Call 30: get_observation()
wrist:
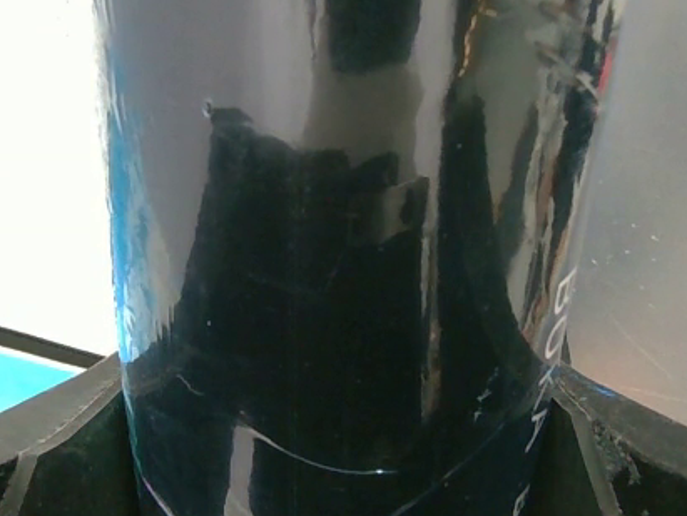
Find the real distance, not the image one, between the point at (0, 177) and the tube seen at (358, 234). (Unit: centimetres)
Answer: 36.4
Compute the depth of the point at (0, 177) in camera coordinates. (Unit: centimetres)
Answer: 37.3
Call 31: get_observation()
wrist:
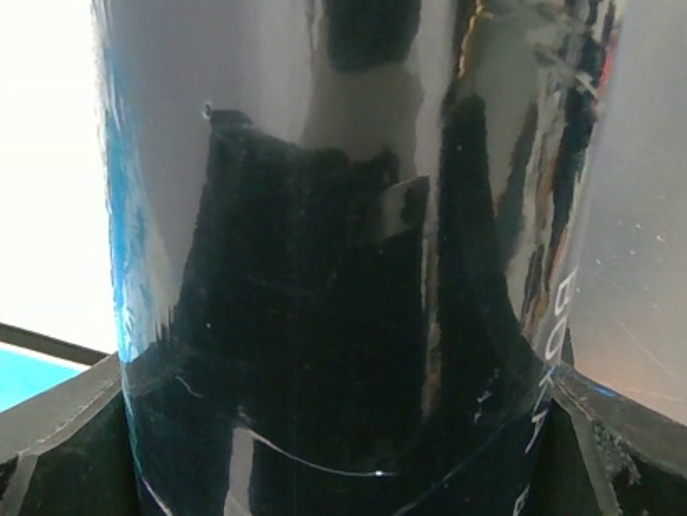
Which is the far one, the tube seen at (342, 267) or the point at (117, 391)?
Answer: point at (117, 391)
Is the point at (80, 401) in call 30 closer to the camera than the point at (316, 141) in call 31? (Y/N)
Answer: N
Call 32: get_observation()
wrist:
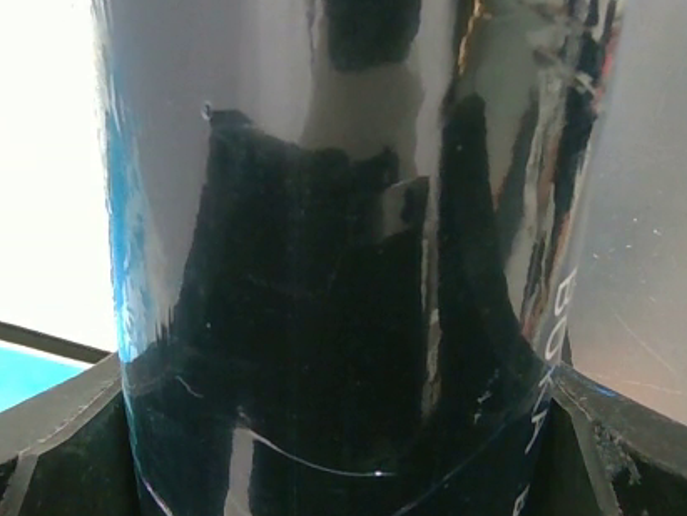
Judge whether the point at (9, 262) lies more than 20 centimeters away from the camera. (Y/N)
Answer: Y
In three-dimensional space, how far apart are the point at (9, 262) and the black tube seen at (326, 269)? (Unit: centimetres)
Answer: 34.0
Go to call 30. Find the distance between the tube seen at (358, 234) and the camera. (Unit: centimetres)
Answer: 7.0
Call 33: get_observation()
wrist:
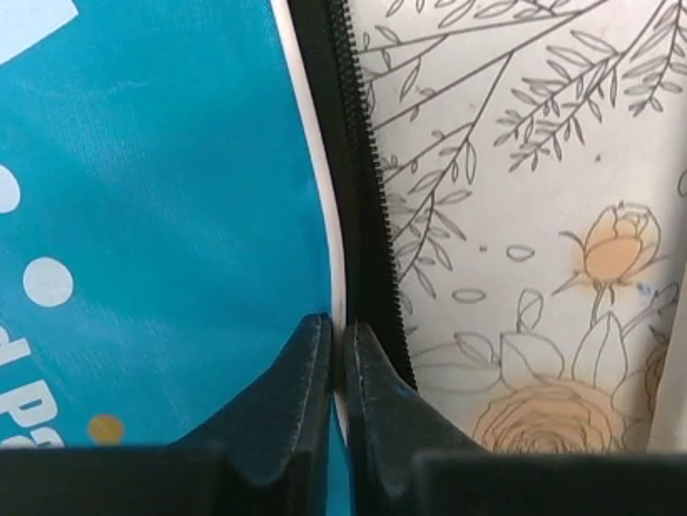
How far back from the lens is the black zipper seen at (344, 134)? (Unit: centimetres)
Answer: 13.4
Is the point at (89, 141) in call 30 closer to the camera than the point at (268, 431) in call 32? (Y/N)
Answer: N
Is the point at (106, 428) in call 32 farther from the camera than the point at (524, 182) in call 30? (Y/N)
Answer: Y
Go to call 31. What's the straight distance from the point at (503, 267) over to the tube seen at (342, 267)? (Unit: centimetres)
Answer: 2.0
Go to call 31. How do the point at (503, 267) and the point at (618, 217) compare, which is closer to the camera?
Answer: point at (503, 267)
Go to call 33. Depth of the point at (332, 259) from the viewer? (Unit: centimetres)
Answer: 13.8
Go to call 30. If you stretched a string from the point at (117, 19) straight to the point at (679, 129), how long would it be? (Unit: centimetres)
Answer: 48.7
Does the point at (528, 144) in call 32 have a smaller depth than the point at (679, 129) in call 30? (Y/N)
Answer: Y
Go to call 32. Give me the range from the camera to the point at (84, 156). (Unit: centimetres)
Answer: 39.0
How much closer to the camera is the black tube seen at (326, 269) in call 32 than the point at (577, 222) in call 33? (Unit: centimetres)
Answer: 7.9
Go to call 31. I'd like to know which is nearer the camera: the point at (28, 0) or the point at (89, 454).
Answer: point at (89, 454)
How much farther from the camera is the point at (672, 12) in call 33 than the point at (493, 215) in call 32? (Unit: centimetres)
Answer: 6.0
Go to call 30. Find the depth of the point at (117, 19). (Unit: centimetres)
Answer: 7.0
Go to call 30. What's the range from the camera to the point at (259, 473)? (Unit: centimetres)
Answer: 8.4
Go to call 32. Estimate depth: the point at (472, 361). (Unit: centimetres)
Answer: 7.8
